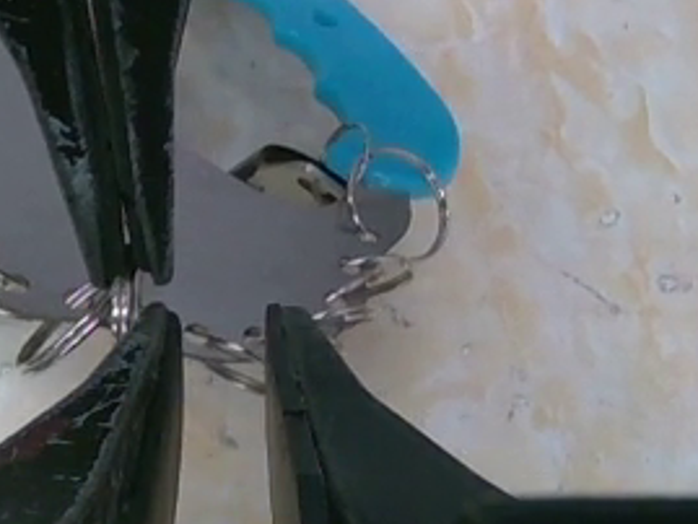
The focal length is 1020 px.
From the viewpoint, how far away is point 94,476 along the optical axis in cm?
8.5

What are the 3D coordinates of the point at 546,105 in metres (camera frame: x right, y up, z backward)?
(0.055, 0.044, -0.290)

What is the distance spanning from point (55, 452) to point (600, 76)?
0.239 meters

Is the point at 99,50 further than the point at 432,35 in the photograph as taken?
No

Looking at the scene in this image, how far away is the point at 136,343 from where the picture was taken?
125mm

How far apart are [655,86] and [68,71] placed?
0.223 meters

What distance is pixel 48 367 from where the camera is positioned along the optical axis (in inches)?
9.30

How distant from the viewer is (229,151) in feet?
0.856

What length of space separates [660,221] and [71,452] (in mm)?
232

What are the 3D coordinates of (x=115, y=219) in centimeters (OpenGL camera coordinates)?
(-3.2, 0.6, -13.5)

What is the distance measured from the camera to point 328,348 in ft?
0.418

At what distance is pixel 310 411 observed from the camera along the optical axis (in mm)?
104

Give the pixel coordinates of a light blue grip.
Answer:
(333,55)

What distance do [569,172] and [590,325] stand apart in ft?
0.139

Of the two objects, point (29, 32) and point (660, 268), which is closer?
point (29, 32)

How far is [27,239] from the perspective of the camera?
0.554 ft

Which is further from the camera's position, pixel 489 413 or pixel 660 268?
pixel 660 268

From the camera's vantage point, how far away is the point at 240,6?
268 millimetres
